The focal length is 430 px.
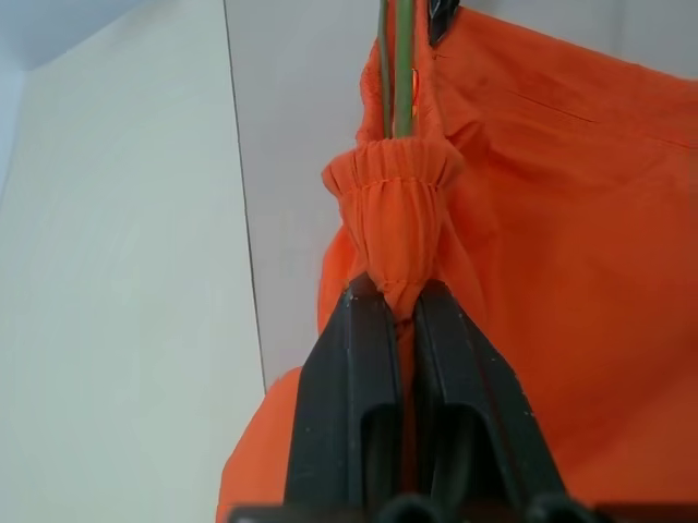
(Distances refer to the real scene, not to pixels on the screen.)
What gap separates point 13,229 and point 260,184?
378mm

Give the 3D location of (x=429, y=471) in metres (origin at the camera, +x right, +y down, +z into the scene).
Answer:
(0.013, 0.033, 0.067)

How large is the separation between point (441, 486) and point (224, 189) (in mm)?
359

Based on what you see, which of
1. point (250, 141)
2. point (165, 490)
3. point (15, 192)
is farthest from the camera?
point (15, 192)

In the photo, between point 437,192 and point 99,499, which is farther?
point 99,499

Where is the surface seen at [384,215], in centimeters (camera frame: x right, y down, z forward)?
(0.7, -0.9, 7.8)

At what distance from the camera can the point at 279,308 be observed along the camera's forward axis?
0.311 meters

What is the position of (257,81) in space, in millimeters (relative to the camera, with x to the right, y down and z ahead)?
(-91, -183, 430)

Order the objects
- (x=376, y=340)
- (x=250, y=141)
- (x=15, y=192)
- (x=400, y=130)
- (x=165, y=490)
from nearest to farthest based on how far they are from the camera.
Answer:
1. (x=376, y=340)
2. (x=400, y=130)
3. (x=165, y=490)
4. (x=250, y=141)
5. (x=15, y=192)

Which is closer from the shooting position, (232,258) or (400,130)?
(400,130)

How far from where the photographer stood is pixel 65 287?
433 mm

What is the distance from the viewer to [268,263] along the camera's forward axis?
0.331 metres

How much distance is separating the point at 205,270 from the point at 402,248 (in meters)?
0.307

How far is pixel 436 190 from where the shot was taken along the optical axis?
0.263 feet

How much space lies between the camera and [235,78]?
1.471 feet

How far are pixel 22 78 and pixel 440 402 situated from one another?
0.853 metres

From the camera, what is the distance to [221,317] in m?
0.329

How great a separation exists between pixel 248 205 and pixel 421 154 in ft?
1.001

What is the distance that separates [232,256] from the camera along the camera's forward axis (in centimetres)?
34.9

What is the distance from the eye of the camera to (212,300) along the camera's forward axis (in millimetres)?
339

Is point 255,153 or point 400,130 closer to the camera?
point 400,130

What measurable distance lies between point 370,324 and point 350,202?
0.025 m

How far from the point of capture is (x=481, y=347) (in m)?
0.069
